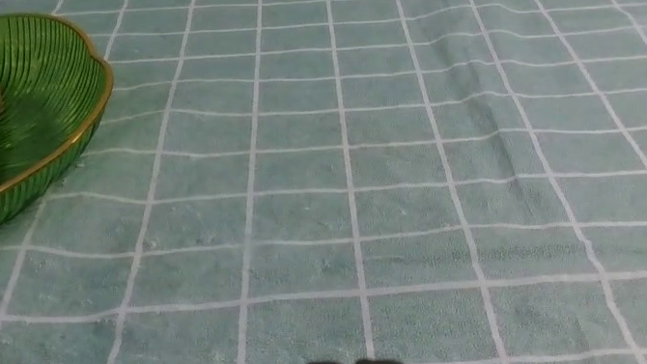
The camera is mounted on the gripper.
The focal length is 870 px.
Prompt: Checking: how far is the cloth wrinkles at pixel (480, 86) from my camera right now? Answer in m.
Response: 0.488

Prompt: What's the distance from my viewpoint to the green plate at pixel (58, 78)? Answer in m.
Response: 0.478

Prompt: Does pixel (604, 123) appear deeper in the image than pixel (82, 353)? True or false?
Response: true

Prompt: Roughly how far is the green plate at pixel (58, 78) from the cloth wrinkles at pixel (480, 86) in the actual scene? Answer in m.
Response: 0.231

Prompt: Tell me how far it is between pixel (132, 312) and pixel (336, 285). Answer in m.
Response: 0.081

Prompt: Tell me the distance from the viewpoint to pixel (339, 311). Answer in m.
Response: 0.338

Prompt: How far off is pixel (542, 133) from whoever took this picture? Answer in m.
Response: 0.443

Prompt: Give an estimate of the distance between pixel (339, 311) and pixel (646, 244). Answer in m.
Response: 0.132

